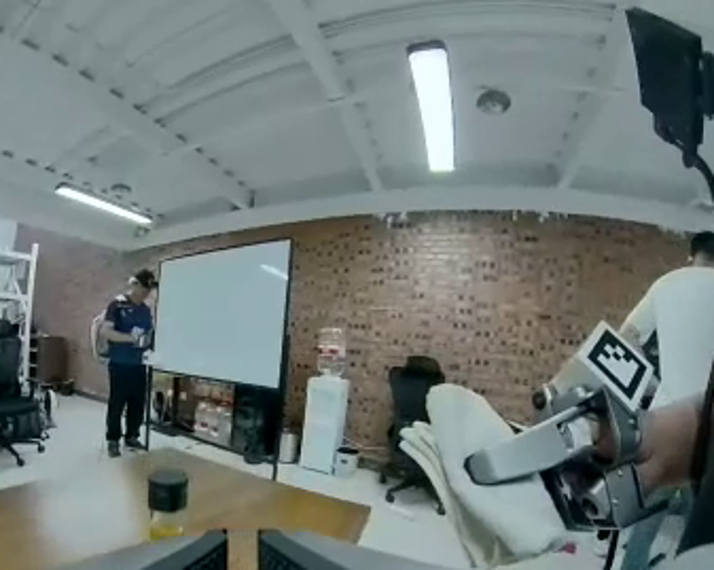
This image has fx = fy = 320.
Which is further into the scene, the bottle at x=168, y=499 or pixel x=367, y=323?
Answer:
It's pixel x=367, y=323.
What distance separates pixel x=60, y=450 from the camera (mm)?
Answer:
That's 1657 mm.
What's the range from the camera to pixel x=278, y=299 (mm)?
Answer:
About 1892 mm.
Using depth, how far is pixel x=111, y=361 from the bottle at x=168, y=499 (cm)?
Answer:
About 257.6 cm.
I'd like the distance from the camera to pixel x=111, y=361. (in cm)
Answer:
It's roughly 198.3 cm from the lens.
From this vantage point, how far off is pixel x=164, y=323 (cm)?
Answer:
Maybe 205.7 cm.
